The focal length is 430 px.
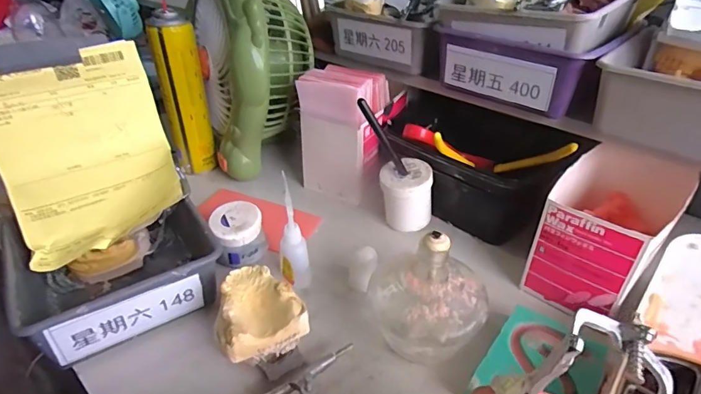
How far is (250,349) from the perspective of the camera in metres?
0.321

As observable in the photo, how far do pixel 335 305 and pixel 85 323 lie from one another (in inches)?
8.09

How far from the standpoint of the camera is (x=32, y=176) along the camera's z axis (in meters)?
0.414

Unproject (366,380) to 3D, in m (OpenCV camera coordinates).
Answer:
(0.013, 0.145, 0.342)

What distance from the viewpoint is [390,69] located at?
21.14 inches

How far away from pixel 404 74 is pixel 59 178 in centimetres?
39.4

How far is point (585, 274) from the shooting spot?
372 millimetres

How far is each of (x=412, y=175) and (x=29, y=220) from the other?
37.6 cm

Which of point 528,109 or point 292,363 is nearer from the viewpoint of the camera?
point 292,363

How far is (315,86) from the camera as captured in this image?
47.9 centimetres

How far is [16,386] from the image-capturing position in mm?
776

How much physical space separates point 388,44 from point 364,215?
212 millimetres

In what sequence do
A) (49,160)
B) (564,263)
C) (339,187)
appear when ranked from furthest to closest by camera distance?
(339,187) > (49,160) > (564,263)

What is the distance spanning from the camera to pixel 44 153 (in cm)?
42.0

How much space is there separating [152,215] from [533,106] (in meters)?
0.387

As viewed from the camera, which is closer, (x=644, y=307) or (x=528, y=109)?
(x=644, y=307)

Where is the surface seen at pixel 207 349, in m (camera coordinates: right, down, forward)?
(-0.121, 0.129, 0.363)

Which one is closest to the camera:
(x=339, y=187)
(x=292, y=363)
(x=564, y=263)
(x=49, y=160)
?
(x=292, y=363)

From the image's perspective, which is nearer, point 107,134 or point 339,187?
point 107,134

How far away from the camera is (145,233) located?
458 millimetres

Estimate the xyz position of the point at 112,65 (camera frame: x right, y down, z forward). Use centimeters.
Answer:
(-25.3, -14.0, 45.2)

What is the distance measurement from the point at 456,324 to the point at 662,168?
31.1 centimetres

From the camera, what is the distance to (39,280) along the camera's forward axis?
0.400 metres
